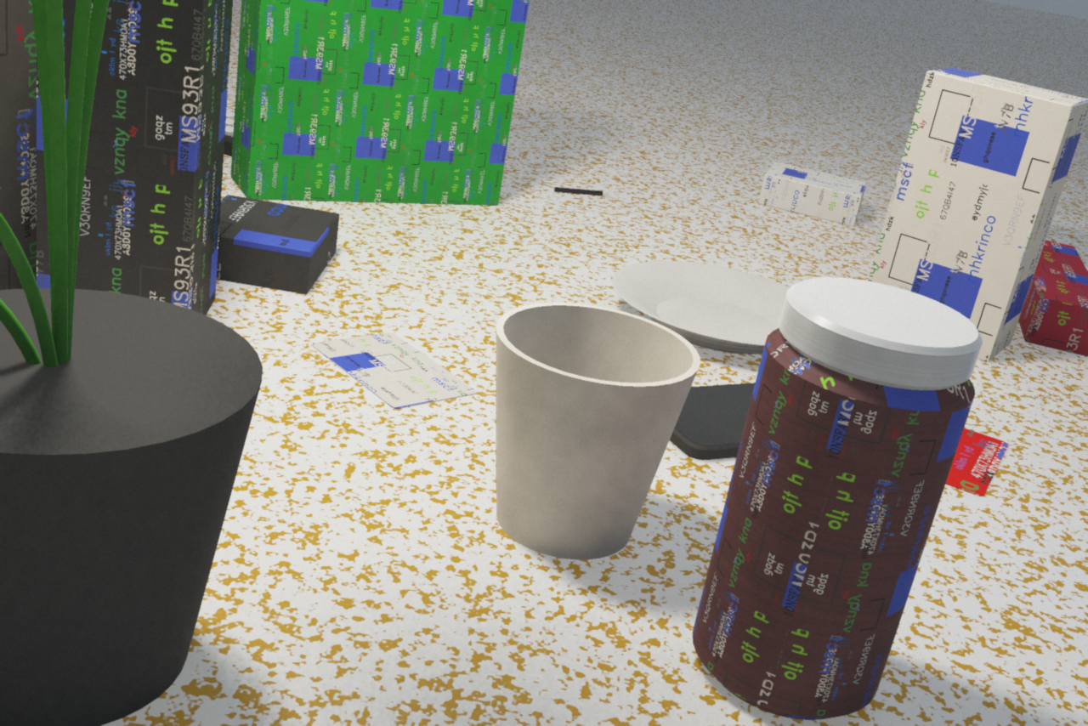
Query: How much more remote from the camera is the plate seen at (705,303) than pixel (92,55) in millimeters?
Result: 499 millimetres
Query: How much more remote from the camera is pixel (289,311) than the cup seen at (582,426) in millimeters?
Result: 236 millimetres
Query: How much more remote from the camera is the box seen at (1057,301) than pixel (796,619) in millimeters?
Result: 454 millimetres
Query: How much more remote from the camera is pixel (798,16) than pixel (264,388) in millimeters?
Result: 2365 millimetres
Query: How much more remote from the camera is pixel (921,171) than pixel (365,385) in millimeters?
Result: 191 millimetres
